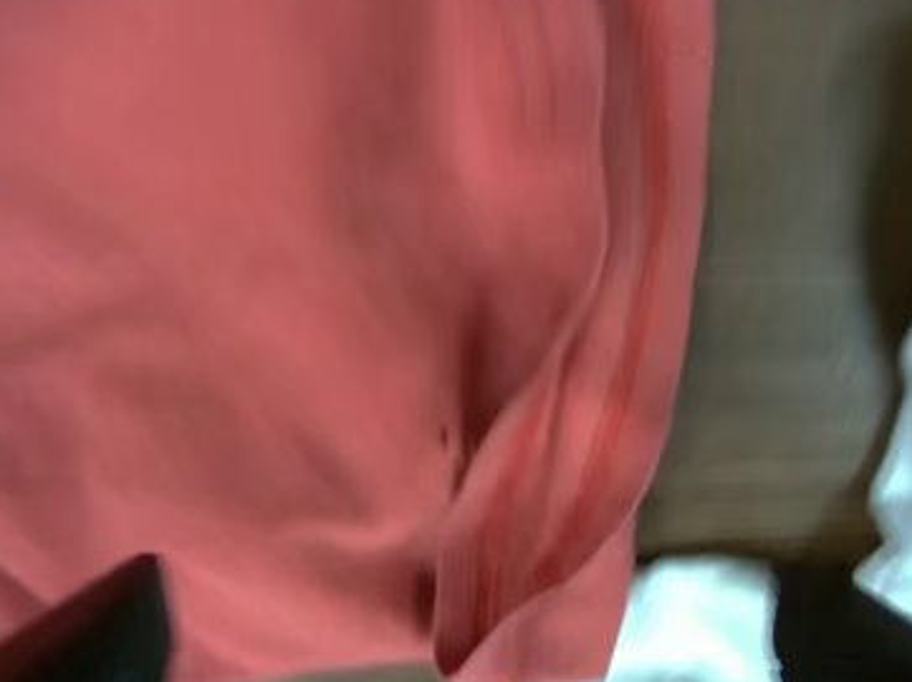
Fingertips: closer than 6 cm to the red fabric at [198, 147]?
no
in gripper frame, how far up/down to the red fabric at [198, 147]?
up 3.5 cm
